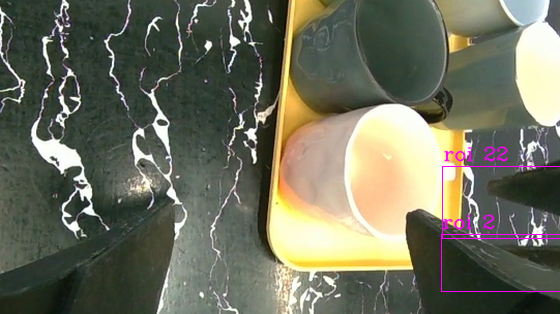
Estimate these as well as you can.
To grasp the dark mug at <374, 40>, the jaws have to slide right.
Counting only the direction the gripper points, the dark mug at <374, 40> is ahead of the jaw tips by 21.3 centimeters.
